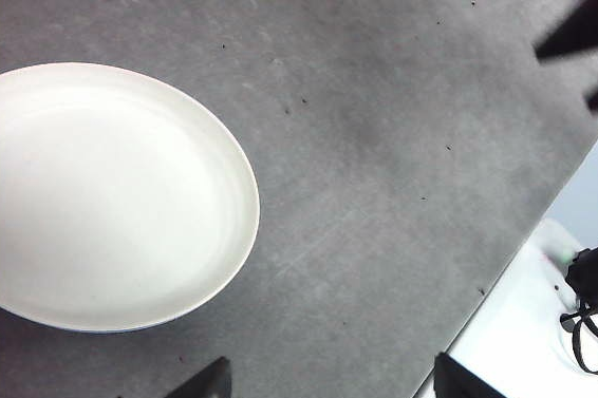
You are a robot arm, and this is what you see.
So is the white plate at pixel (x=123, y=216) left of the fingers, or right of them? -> left
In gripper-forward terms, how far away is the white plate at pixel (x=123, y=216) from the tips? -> Close to 18.9 cm.
